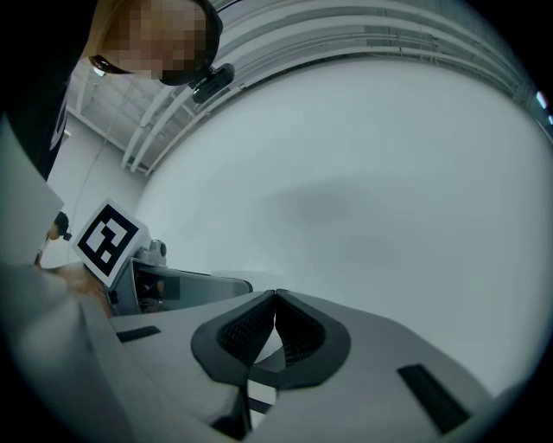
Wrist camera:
### For the surface at 346,294 and the surface at 167,229, whose distance to the camera is larger?
the surface at 167,229

### In terms of distance from the camera, does the surface at 346,118 exceed the surface at 339,234?
yes

### What's the depth of the surface at 206,199 in this frame in cm?
roughly 42.1 cm

### What is the distance between the camera and the surface at 327,272 in cm?
roughly 20.1 cm

### Depth reading at the surface at 366,221 in cm?
roughly 20.1 cm

### Judging from the image, how far is the surface at 206,199 from the surface at 346,118 in cm?
roughly 52.6 cm

### From the surface at 366,221, how far is the surface at 346,294 in cm?
roughly 12.6 cm

